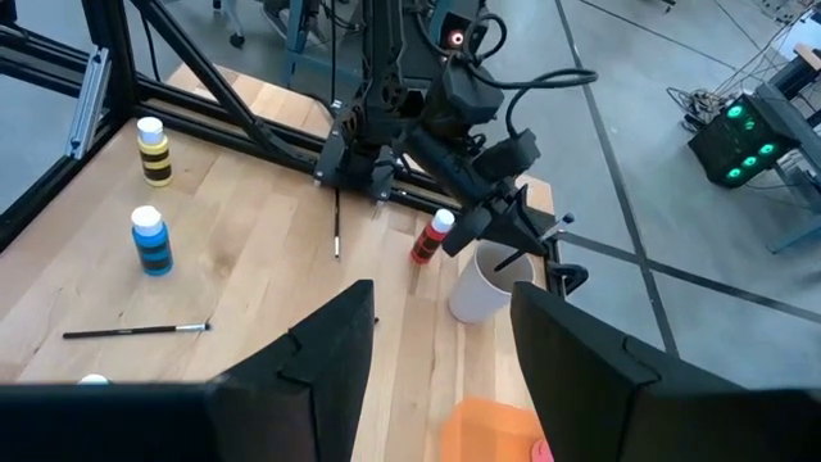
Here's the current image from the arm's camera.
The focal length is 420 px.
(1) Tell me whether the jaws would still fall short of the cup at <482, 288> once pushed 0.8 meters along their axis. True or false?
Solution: false
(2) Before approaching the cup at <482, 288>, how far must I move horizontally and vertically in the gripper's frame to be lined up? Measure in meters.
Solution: It's 0.083 meters to the right and 0.199 meters down.
